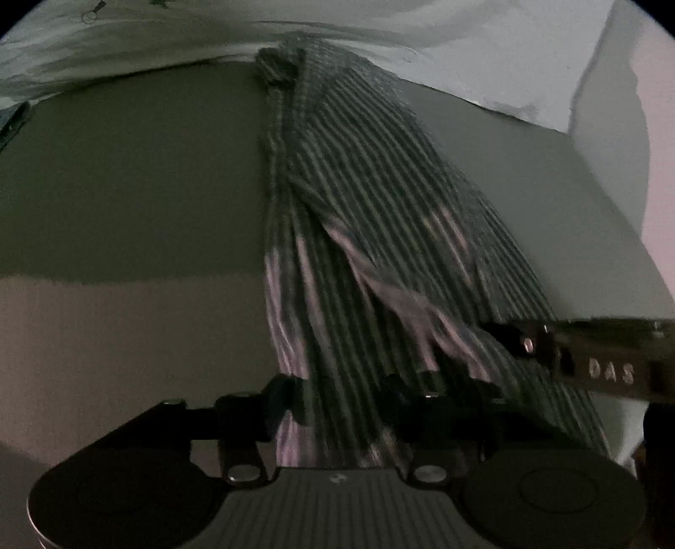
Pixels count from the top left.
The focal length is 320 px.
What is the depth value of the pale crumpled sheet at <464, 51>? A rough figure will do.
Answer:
46 cm
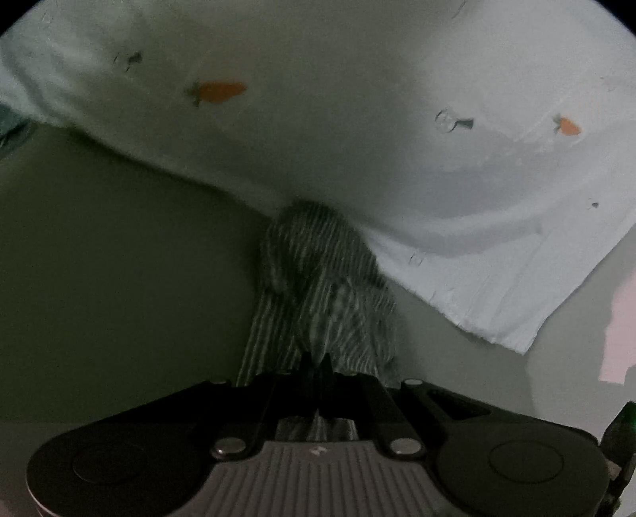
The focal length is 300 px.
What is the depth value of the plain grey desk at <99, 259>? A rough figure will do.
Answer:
26 cm
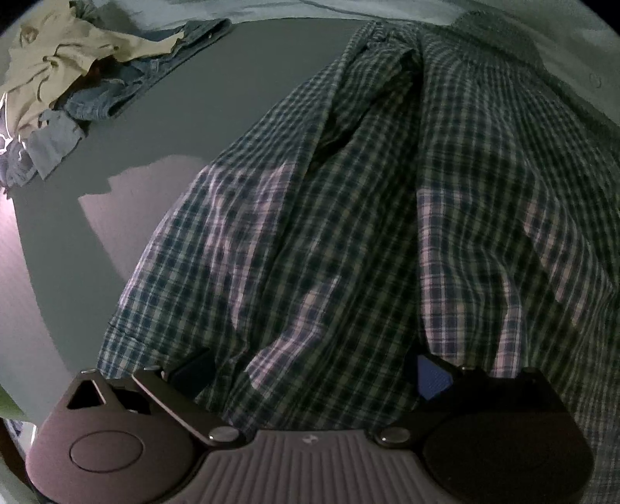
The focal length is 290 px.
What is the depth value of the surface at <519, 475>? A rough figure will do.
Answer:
4 cm
